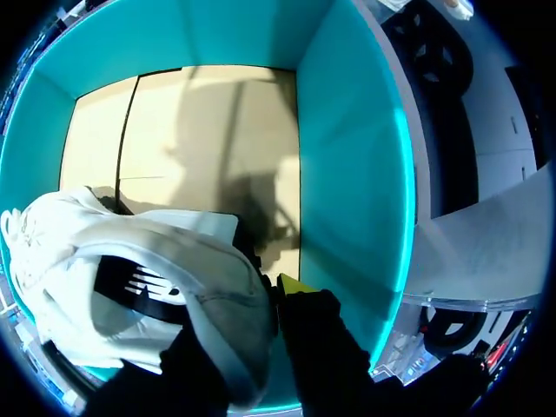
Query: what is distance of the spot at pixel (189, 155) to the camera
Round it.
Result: 17 centimetres
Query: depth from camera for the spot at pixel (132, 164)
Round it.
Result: 16 centimetres
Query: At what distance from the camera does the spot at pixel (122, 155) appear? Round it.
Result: 16 centimetres
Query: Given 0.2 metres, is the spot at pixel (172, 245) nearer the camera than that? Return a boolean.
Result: true
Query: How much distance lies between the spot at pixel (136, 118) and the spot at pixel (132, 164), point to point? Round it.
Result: 6 centimetres
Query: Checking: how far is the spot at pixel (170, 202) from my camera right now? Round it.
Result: 17 centimetres
